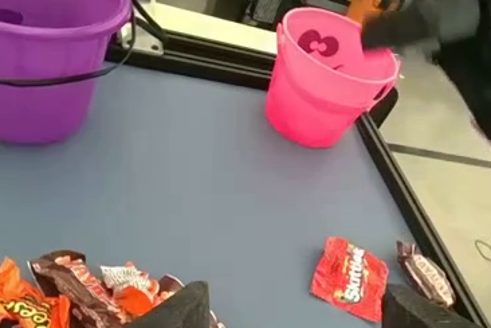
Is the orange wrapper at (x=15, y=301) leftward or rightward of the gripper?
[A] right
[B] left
B
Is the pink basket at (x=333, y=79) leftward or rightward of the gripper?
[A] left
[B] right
B
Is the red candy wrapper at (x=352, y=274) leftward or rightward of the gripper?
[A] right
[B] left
A
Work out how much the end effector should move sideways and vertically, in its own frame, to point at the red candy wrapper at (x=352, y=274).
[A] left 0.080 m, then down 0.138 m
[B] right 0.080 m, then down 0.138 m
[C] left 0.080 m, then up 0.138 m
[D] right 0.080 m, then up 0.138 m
B
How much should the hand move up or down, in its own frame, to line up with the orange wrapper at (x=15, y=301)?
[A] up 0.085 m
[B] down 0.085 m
B
